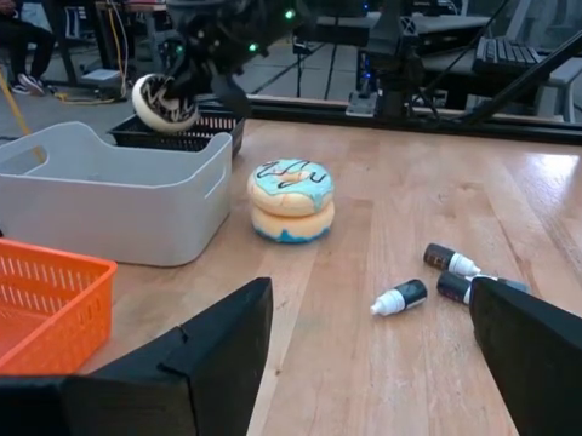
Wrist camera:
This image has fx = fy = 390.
In the gripper's forward direction, the gap from the tips to the donut @ (289, 183) measures 25.6 cm.
Seen from the wrist camera, the donut @ (289, 183) is offset from the fingertips by 5.3 cm left.
